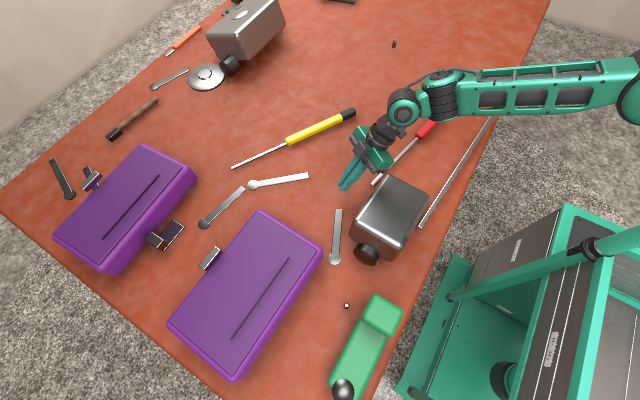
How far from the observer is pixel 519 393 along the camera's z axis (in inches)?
21.92

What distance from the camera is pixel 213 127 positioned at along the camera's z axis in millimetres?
1000

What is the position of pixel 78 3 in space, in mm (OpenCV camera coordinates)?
(-1742, -1418, 2036)

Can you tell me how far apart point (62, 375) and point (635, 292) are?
2162mm

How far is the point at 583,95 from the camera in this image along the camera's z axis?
479mm

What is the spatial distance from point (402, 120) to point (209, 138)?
2.199ft

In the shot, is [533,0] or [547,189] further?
[547,189]

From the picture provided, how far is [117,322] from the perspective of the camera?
1.451 meters

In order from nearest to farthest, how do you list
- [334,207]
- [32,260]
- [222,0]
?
1. [334,207]
2. [32,260]
3. [222,0]

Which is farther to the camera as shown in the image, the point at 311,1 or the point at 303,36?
the point at 311,1

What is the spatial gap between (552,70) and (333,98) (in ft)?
2.163

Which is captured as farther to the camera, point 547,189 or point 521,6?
point 547,189

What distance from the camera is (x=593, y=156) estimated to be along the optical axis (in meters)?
1.759

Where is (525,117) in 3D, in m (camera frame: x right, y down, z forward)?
(1.389, -0.558, 1.908)

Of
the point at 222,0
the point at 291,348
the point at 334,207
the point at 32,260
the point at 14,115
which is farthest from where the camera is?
the point at 222,0

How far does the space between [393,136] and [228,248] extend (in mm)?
490

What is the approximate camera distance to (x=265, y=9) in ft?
3.376

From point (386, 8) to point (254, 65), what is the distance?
0.650 meters

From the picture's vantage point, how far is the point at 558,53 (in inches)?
84.81

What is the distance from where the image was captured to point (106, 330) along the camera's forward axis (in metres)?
1.436

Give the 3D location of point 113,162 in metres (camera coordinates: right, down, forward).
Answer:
(-0.697, -0.127, 0.952)

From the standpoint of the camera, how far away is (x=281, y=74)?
1.100m

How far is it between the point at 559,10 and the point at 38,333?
13.365ft
